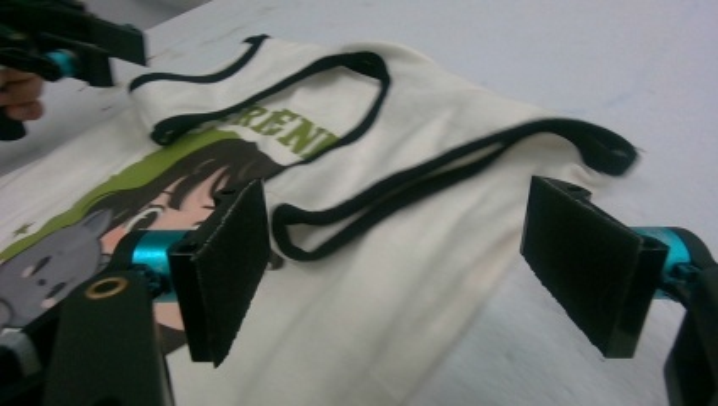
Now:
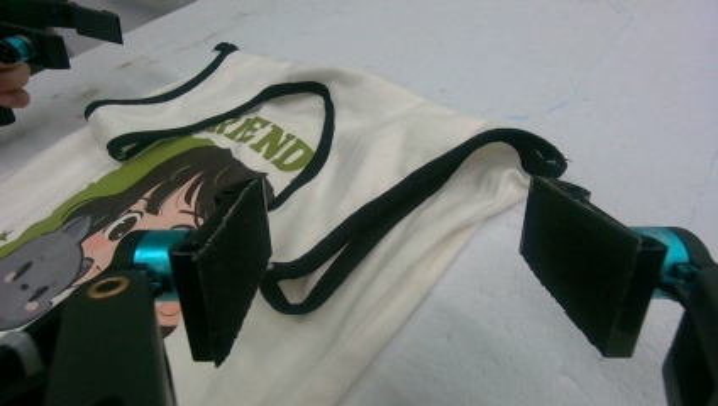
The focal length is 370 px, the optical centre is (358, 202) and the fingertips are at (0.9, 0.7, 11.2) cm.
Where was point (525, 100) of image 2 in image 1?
[580, 93]
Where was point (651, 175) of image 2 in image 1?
out of view
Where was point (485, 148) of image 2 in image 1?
[533, 140]
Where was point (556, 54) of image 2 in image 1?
[611, 44]
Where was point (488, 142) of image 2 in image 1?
[535, 133]
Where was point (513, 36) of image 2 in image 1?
[561, 26]
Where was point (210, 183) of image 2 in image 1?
[235, 177]
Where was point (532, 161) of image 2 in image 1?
[594, 153]
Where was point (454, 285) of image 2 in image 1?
[510, 296]
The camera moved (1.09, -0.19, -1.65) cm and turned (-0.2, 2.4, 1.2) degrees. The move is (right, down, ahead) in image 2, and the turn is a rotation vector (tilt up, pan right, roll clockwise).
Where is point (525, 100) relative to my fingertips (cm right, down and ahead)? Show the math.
In image 1: (580, 93)
Lens distortion: small
Corrected for the turn = (580, 93) rotated by (0.2, -2.4, -1.2) degrees = (557, 90)
Disparity in x = 557 - 525 = 32 px
Pixels from centre = 557 - 358 = 199 px
Depth = (focal length * move right - pixels from centre * move ahead) / disparity = (370 * 1.09 - 199 * (-1.65)) / 32 = (403.3 - (-328.35)) / 32 = 731.65 / 32 = 22.9 cm
Right of the camera = (x - centre x) * depth / focal length = (525 - 358) * 22.9 / 370 = 10.3 cm
Down from the camera = (y - centre y) * depth / focal length = (100 - 202) * 22.9 / 370 = -6.3 cm
From the fingertips = (right, down, depth) - fingertips = (10.3, -6.3, 22.9) - (0.9, 0.7, 11.2) = (9.4, -7.0, 11.7) cm
Would closing now pinch that exact spot? no
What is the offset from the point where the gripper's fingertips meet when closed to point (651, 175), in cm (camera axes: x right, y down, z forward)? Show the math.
In image 1: out of view, so can't triangulate
Estimated depth ~ 16.8 cm
Right of the camera ~ 13.5 cm
Down from the camera ~ -1.3 cm
From the fingertips = (right, down, depth) - fingertips = (13.5, -1.3, 16.8) - (0.9, 0.7, 11.2) = (12.6, -2.0, 5.6) cm
Would closing now pinch that exact spot? no
